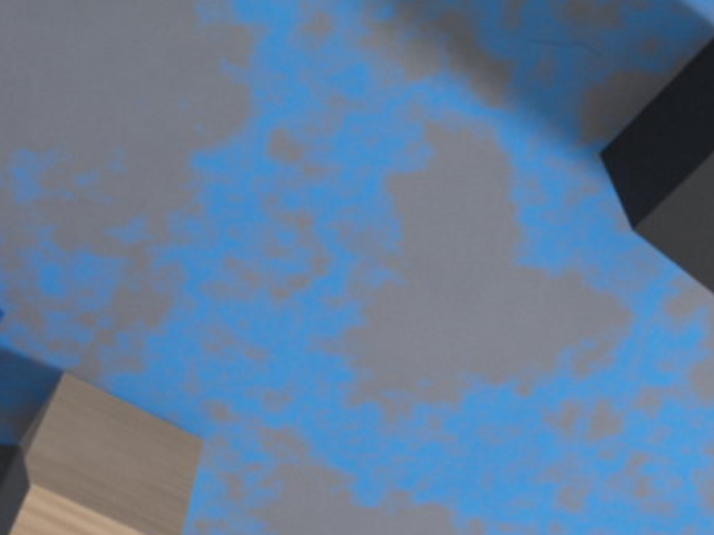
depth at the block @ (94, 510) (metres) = 0.274
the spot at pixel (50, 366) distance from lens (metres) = 0.307
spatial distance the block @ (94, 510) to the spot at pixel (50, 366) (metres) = 0.053
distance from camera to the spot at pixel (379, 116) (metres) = 0.264
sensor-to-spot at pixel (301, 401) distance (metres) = 0.311
